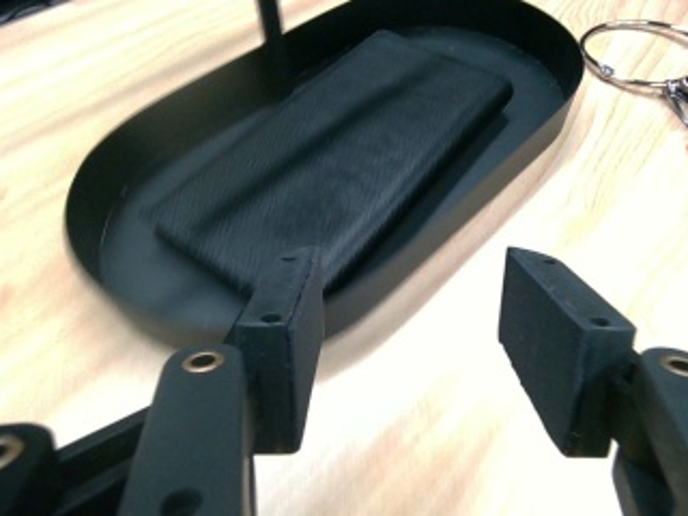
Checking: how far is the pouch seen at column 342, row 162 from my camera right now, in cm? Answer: approx. 22.1 centimetres
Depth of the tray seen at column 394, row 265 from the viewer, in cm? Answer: approx. 18.5 centimetres
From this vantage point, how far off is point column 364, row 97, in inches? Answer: approx. 9.8 inches
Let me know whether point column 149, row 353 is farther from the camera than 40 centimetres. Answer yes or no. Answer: no
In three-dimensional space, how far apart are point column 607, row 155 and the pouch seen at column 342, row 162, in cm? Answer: approx. 15.0 centimetres
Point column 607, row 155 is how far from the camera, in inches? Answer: approx. 9.9 inches
